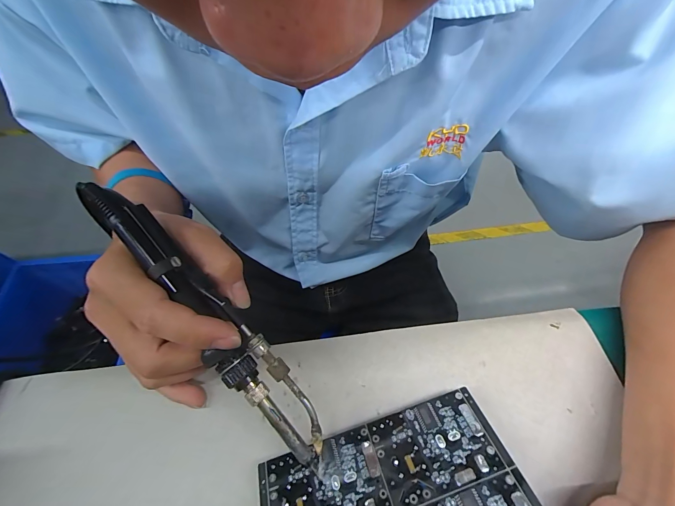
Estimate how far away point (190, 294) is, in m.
0.174
